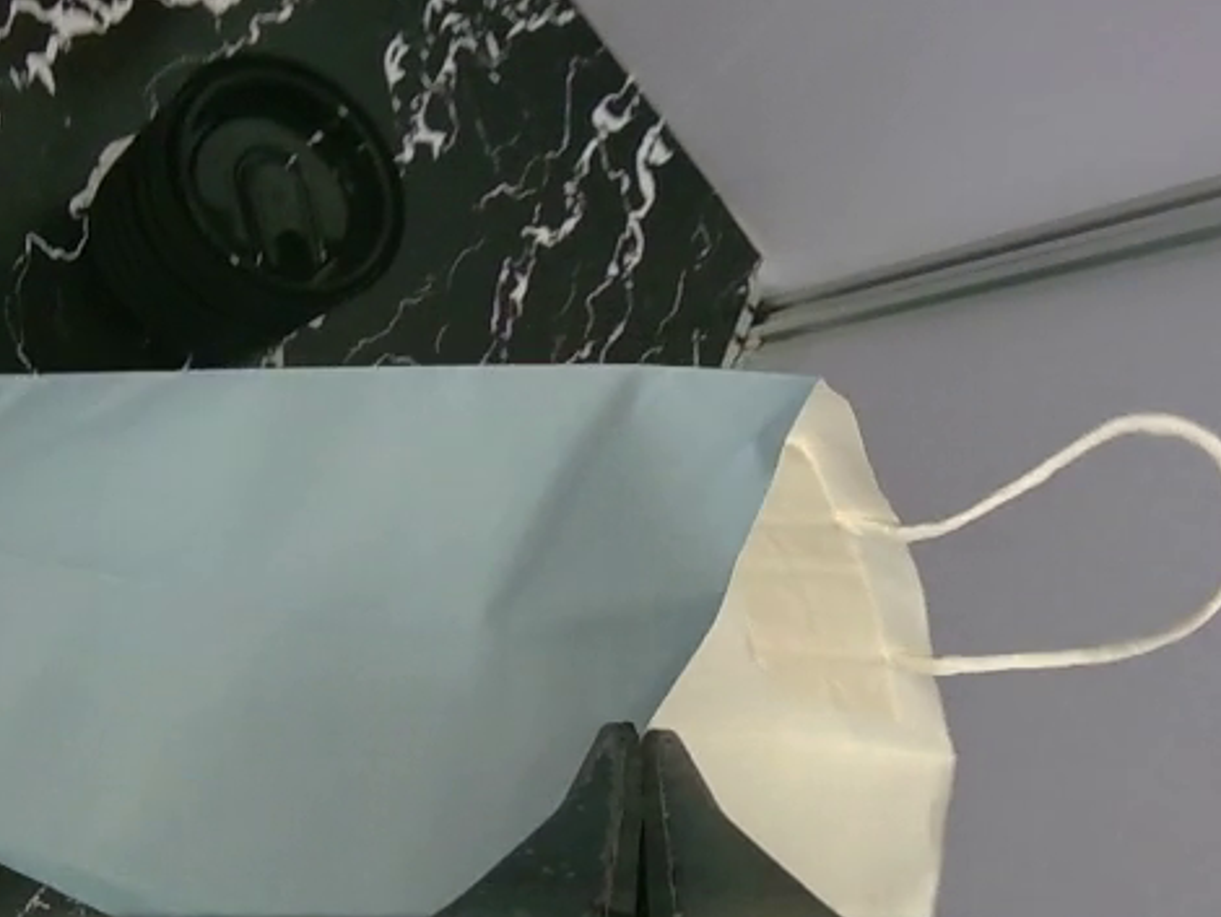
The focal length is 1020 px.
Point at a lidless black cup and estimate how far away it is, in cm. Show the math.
Pixel: (250, 209)
Opposite edges: (131, 310), (360, 111)
Size in the image = sqrt((360 - 131)^2 + (310 - 111)^2) = 303 px
Real size: about 11.9 cm
Depth = focal length * real size / size in the image = 1020 * 11.9 / 303 = 40.1 cm
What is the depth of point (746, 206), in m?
0.71
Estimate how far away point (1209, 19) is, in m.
0.49
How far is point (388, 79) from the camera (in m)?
0.51
